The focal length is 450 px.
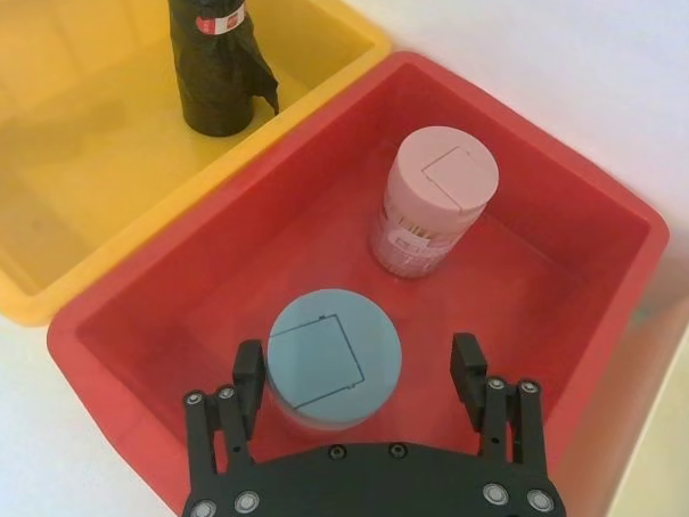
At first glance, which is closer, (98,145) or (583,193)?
(583,193)

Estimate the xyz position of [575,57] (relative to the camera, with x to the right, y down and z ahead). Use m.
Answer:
(0.111, -0.097, 0.213)

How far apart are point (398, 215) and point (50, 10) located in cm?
23.8

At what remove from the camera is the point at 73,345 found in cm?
16.2

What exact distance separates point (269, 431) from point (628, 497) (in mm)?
191

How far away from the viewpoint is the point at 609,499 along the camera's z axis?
0.16 meters

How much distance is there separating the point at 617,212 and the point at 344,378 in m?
0.17

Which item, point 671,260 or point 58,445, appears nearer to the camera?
point 58,445

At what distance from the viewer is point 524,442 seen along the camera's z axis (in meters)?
0.13

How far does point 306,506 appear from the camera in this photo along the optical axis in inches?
3.72

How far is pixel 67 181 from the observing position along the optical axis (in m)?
0.27

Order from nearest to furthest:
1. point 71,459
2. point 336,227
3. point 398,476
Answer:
point 398,476 → point 71,459 → point 336,227

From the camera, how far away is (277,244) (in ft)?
0.87

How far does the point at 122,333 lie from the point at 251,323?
68 millimetres

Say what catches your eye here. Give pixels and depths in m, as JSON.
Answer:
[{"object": "grey-blue-lidded jar", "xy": [335, 361], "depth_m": 0.164}]

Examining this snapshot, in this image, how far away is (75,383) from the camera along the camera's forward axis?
0.16 metres

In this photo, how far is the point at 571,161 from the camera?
0.24 m

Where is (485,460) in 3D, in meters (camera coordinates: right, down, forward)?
(0.033, 0.047, 0.105)
